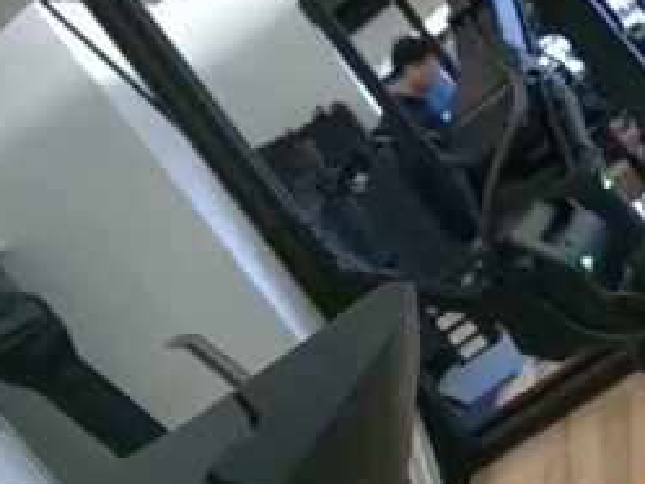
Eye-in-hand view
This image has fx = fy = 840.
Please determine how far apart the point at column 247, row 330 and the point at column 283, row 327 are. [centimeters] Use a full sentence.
As the crow flies, the point at column 247, row 330 to the point at column 283, row 327 is 16.5 cm.
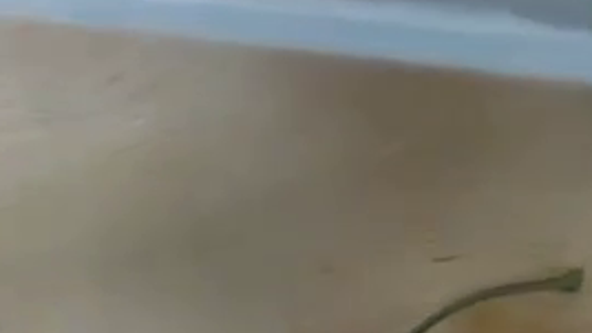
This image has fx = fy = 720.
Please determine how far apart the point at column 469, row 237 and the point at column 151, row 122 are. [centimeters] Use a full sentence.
As the crow flies, the point at column 469, row 237 to the point at column 151, row 122 is 5.1 cm.
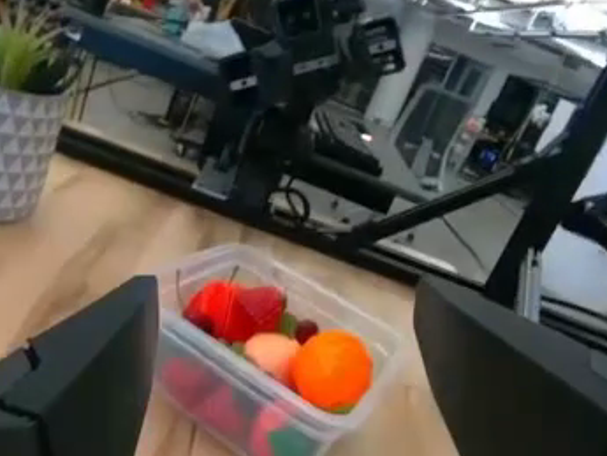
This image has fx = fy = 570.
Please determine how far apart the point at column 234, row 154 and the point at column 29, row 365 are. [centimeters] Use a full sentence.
As the crow flies, the point at column 234, row 154 to the point at column 29, row 365 is 65.8 cm.
